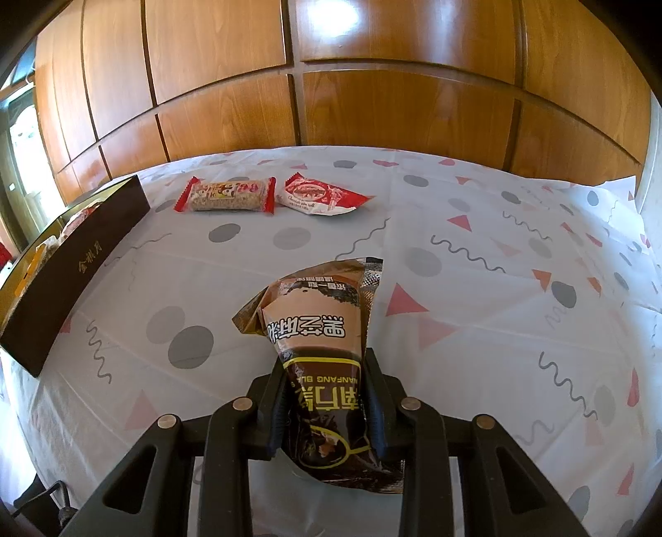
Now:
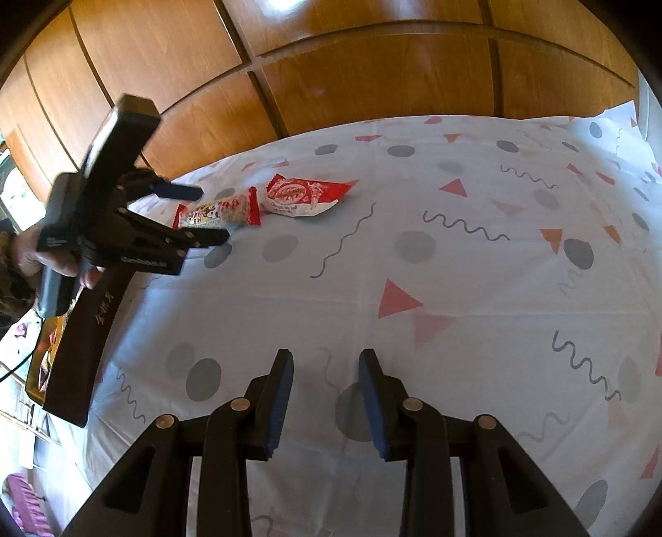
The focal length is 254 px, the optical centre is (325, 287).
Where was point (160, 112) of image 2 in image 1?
[192, 89]
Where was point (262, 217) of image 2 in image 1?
[276, 208]
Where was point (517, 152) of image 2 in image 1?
[519, 204]
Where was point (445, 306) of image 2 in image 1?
[447, 316]
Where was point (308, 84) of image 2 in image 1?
[340, 101]
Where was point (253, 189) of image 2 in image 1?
[273, 179]
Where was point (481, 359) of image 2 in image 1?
[478, 366]
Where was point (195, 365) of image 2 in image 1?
[184, 331]
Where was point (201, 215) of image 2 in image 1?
[215, 191]
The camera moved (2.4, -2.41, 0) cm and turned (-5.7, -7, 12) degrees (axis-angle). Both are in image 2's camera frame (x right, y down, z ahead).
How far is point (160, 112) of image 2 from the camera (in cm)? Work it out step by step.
Match in image 1: (192, 89)
Lens distortion: too large to triangulate
Depth ≈ 36.5 cm
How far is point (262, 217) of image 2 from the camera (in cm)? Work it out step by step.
Match in image 1: (276, 208)
Lens distortion: small
With the camera's turn undone = (276, 208) rotated by (5.7, 7, -12) degrees = (288, 190)
Shift in y = 190 − 217 = -27 px
Pixels from centre = 190 − 287 = -97 px
Depth = (focal length × move down − pixels from centre × move ahead) / shift = (254 × (-2.41) − (-97) × 0) / (-27) = (-612.14 − 0) / (-27) = -612.14 / (-27) = 22.7 cm
